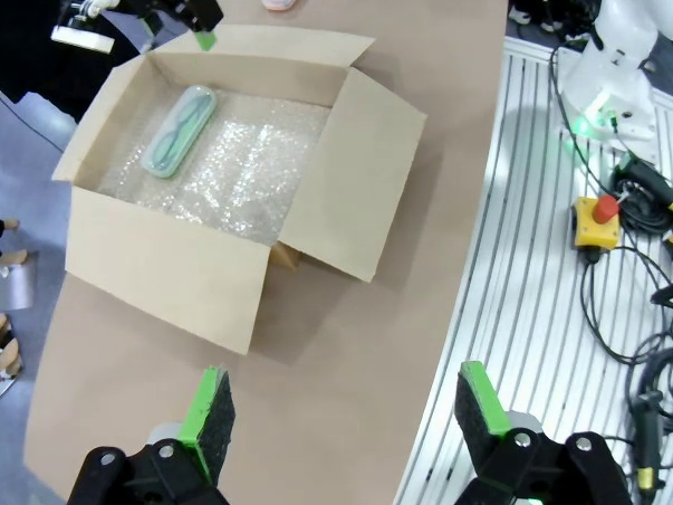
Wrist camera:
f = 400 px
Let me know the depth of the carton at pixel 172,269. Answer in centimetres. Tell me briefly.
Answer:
Estimated at 46.0 cm.
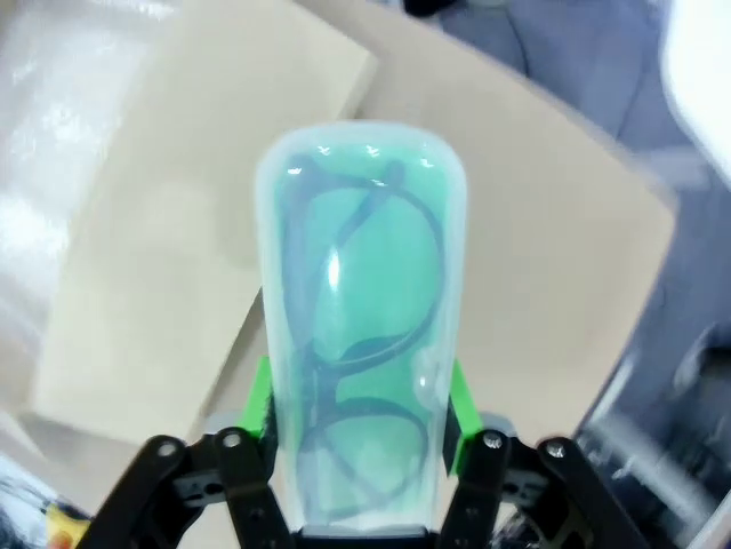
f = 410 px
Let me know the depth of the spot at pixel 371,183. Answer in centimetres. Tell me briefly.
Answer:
Estimated at 10.6 cm.
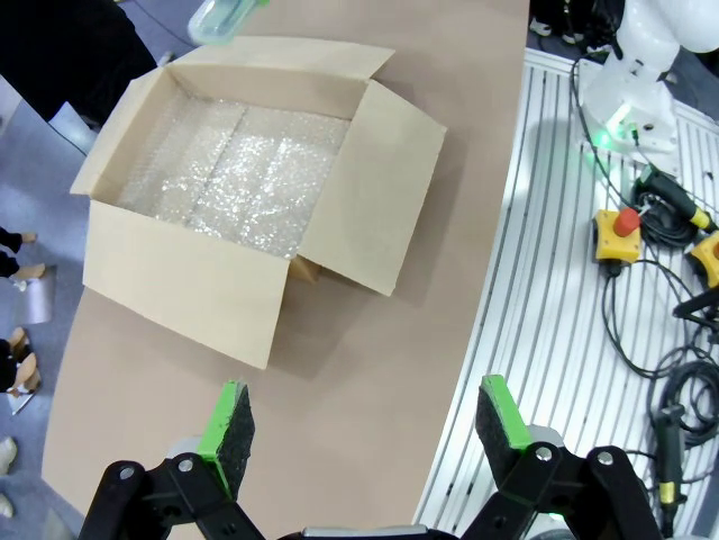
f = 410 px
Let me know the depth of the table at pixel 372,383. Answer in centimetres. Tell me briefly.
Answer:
Estimated at 47.9 cm.
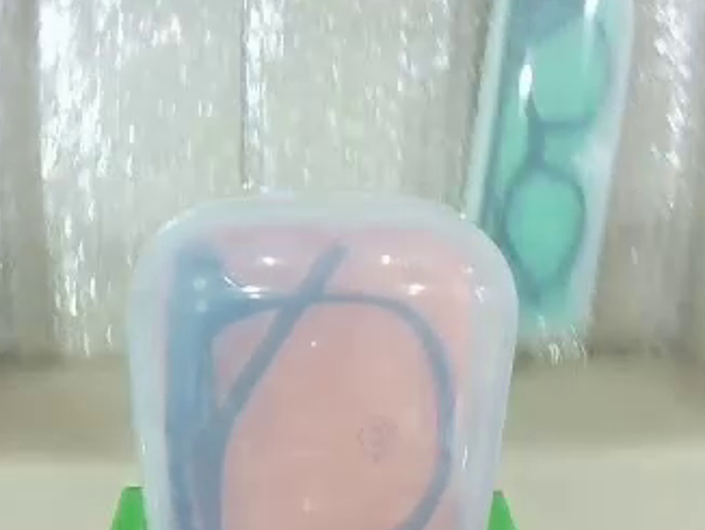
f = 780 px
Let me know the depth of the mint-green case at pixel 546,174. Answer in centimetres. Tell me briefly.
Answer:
Estimated at 32.2 cm.
